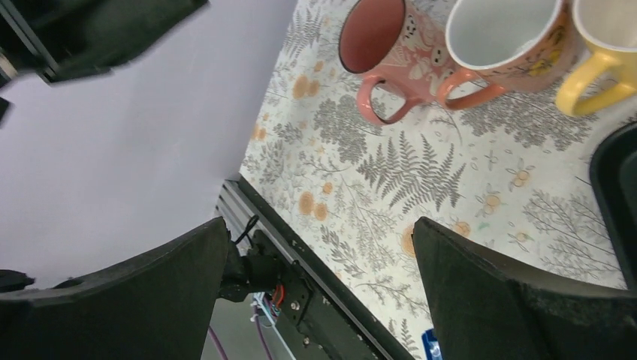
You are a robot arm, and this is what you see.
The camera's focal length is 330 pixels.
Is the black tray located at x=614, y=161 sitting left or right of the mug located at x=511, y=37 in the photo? right
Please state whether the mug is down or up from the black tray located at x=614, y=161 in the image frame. up
